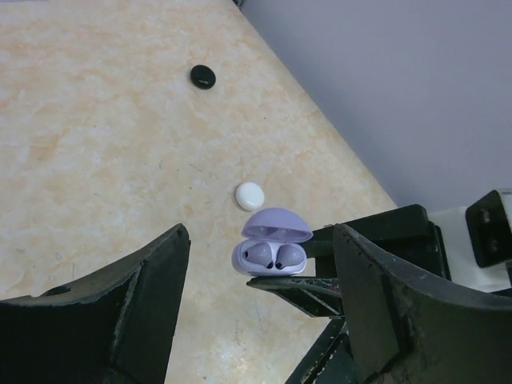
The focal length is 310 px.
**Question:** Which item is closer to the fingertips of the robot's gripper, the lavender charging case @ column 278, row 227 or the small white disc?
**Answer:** lavender charging case

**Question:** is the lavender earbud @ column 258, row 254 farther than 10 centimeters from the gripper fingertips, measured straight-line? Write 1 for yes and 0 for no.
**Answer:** 0

